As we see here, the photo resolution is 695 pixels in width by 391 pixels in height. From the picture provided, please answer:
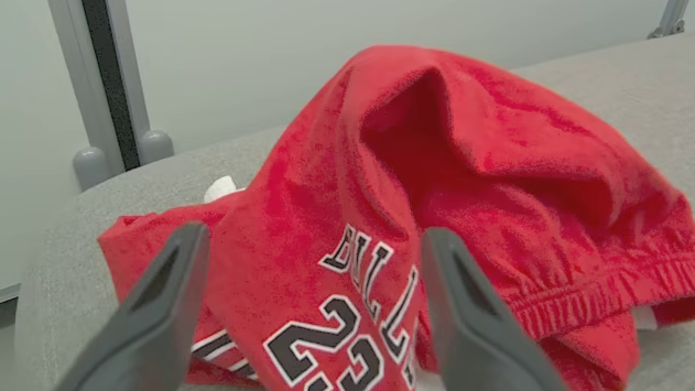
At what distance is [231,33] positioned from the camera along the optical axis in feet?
2.13

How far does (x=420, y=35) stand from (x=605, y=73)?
1.128ft

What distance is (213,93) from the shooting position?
0.68 m

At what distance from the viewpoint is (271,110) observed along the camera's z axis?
2.428 ft

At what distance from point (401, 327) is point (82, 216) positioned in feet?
0.94

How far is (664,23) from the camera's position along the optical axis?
3.693 ft

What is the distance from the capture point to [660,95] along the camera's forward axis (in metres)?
0.46

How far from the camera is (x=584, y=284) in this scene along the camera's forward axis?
0.18m

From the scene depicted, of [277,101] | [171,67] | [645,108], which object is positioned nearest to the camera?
[645,108]

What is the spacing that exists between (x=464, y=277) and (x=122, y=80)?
0.61 m

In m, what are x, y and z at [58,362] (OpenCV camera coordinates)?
(-0.149, 0.086, 0.266)

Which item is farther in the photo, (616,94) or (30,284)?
(616,94)

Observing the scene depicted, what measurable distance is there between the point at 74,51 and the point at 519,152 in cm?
53.9

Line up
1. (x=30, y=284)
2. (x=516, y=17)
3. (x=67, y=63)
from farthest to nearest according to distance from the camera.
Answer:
(x=516, y=17)
(x=67, y=63)
(x=30, y=284)

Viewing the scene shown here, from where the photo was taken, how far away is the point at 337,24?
72.0cm

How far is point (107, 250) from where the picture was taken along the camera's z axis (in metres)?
0.22

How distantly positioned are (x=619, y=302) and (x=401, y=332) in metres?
0.09

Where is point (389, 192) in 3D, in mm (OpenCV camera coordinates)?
(12, -1, 155)

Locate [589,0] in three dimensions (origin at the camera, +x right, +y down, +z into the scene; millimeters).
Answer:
(423, -342, 969)

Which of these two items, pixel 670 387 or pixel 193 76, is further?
pixel 193 76

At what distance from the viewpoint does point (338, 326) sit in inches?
6.40

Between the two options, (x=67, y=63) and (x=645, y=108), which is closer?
(x=645, y=108)

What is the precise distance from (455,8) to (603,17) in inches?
14.61
